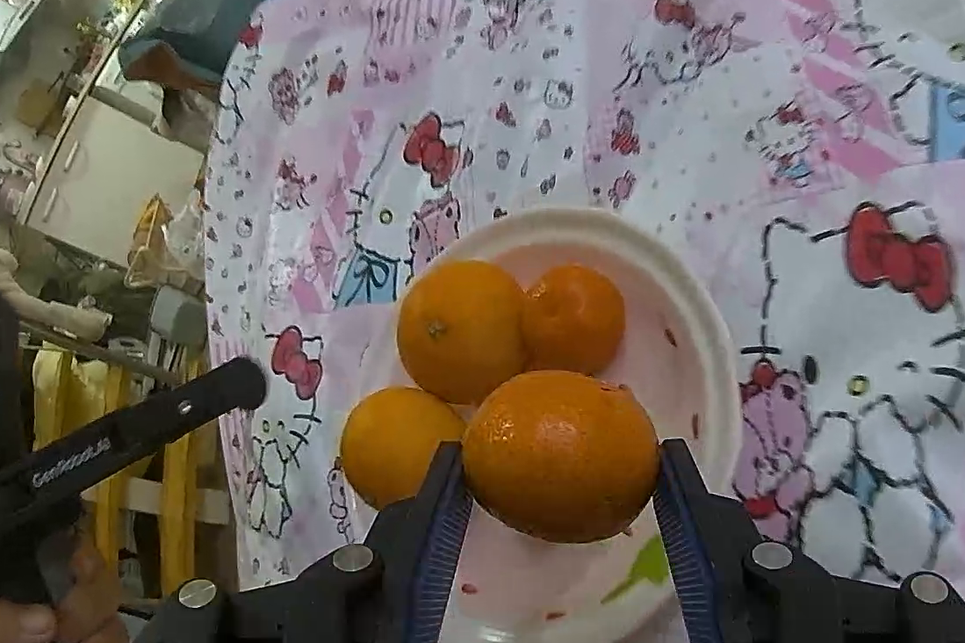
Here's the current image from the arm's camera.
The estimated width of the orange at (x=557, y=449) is 4 cm.
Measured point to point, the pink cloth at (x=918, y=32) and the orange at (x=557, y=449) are 23 cm apart.
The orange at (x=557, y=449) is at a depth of 10 cm.
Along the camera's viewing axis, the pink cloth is 17 cm out.
